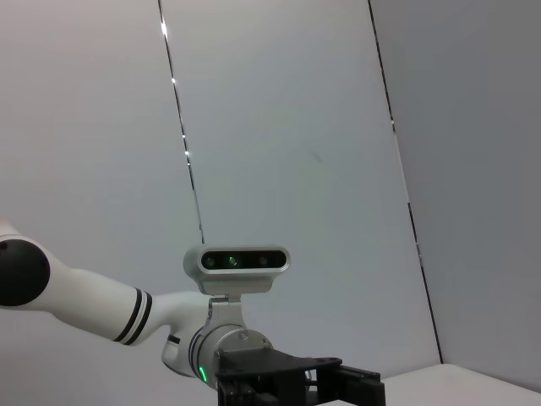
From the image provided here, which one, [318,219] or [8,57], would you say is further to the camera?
[318,219]

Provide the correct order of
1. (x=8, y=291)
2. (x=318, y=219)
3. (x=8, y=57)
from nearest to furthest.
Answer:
1. (x=8, y=291)
2. (x=8, y=57)
3. (x=318, y=219)

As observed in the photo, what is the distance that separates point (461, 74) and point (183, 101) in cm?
45.5

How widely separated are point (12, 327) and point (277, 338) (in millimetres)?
416

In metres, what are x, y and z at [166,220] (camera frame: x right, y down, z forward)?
(-0.182, 0.027, 0.851)

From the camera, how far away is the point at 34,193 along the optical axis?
31.22 inches

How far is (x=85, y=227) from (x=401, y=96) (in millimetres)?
612

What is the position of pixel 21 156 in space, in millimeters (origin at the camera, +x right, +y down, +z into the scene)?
(-390, -74, 792)

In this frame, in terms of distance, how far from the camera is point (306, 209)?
935 mm

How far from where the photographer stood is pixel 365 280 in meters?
0.961

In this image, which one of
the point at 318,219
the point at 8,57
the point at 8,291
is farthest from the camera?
the point at 318,219

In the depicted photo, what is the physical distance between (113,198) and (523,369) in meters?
0.689

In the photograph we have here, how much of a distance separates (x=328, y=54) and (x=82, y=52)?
1.433ft

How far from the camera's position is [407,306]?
98.4 cm

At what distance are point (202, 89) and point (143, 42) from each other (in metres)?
0.122

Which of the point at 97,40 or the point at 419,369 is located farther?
the point at 419,369

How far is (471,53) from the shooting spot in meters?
0.782

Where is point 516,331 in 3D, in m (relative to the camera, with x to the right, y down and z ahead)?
(0.365, 0.193, 0.784)

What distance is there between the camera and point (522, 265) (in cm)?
75.1

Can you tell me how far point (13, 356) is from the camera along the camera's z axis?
2.483 feet

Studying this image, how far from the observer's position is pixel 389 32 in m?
0.982

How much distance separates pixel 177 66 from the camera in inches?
34.69
